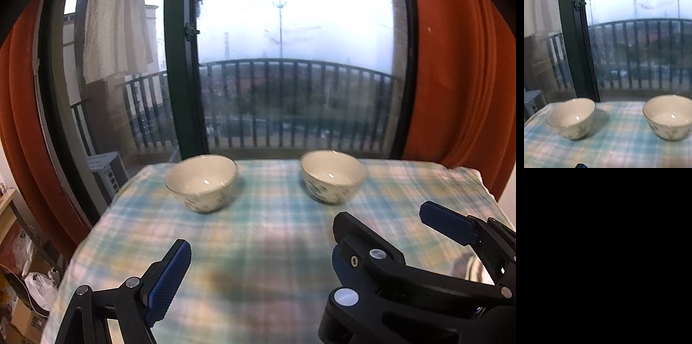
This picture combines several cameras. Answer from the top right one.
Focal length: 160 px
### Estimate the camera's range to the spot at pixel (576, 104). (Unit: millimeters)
421 millimeters.

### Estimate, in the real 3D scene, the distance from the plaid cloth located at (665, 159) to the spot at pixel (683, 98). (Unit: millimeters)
152 millimeters.

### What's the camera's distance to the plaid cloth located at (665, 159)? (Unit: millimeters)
265 millimeters.

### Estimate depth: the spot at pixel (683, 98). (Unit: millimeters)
341 millimeters.

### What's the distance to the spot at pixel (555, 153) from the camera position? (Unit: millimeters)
340 millimeters.

